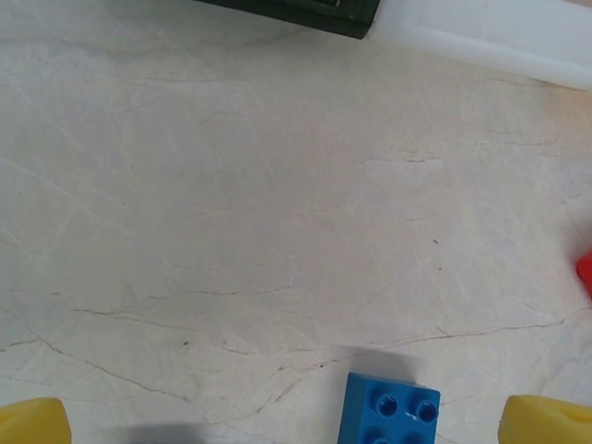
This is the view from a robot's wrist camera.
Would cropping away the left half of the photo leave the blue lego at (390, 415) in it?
Yes
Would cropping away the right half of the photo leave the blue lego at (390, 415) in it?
No
